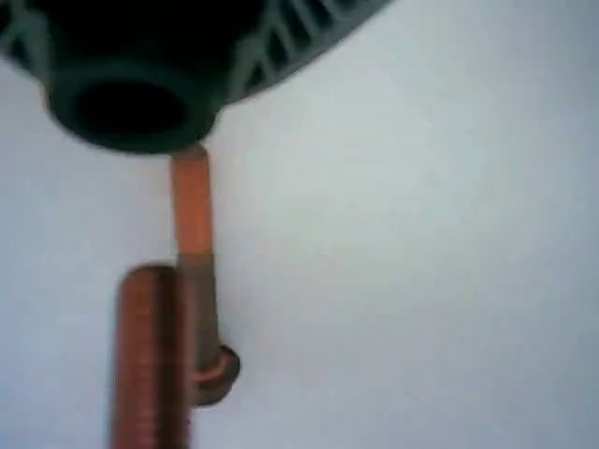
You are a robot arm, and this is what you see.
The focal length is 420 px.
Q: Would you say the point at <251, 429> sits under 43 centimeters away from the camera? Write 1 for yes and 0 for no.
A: 1
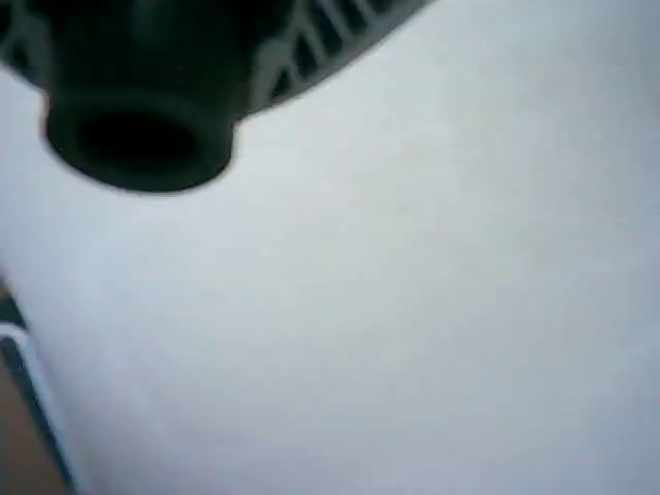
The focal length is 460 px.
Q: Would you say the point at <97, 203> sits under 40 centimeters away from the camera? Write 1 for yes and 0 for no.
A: 1
